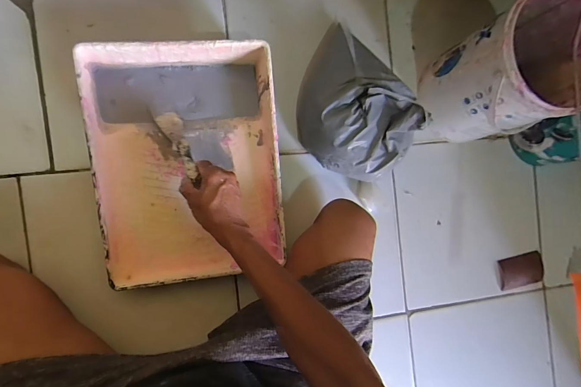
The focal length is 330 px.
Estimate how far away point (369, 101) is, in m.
0.463
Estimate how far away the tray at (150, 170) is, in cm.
51.8
